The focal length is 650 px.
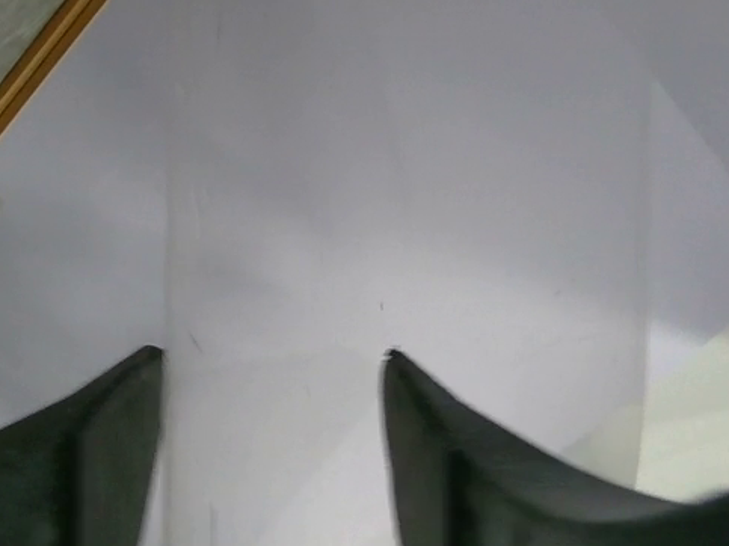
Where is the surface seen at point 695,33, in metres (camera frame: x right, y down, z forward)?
(0.324, -0.236, 0.677)

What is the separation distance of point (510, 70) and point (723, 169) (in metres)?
0.319

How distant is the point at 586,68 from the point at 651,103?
0.098 metres

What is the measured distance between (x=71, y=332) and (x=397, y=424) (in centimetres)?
72.4

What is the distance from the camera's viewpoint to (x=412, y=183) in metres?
0.780

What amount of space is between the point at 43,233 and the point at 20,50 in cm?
31.8

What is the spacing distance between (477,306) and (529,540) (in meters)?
0.810

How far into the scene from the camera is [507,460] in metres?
0.086

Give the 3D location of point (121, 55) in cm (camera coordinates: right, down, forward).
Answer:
(-25.3, -22.7, 65.6)

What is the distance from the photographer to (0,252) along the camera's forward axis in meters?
0.699

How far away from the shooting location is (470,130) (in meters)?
0.774

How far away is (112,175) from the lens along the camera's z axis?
0.697m

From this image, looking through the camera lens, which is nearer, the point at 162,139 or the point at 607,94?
the point at 162,139

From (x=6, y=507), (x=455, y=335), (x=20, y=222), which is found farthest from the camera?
(x=455, y=335)

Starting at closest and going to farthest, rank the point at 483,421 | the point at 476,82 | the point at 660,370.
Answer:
the point at 483,421 → the point at 476,82 → the point at 660,370

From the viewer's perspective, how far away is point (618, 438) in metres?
1.010

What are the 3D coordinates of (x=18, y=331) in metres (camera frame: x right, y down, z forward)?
(-0.412, 0.069, 0.735)

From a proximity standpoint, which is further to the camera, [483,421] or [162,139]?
[162,139]

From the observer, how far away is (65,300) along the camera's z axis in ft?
2.410

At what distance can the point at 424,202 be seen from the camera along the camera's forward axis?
0.792m

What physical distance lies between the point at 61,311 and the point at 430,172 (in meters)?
0.467

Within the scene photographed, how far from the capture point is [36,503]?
0.238 ft

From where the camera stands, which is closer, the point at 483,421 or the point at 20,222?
the point at 483,421
